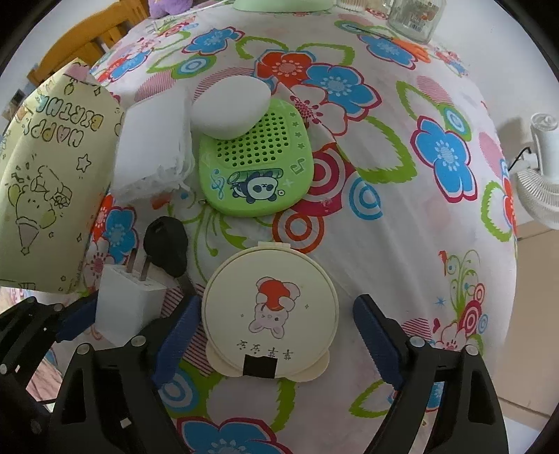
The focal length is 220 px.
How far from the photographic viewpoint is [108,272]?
0.10 meters

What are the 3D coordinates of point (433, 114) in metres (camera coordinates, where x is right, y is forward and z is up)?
(0.152, 0.142, 0.122)

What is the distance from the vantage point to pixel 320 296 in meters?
0.11

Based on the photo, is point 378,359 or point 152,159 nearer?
point 378,359

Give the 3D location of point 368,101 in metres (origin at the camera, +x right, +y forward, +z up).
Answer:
(0.077, 0.143, 0.117)

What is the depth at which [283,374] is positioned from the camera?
102 millimetres

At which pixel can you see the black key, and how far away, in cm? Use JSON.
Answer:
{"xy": [166, 244], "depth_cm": 12.1}

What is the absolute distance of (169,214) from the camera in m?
0.13

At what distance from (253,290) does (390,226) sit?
9.2cm

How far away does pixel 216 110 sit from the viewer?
0.11 m

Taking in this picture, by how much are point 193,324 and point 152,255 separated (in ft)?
0.18

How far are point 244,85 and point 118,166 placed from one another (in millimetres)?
99

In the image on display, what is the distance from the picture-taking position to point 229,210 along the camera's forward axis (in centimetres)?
12.1

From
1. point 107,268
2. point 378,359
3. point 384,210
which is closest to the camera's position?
point 378,359

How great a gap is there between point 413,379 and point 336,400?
7.8cm

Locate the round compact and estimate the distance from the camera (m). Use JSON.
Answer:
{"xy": [270, 314], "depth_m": 0.108}

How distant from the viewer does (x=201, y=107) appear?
0.12 meters

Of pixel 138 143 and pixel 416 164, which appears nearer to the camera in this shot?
pixel 138 143

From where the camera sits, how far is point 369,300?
4.09 inches
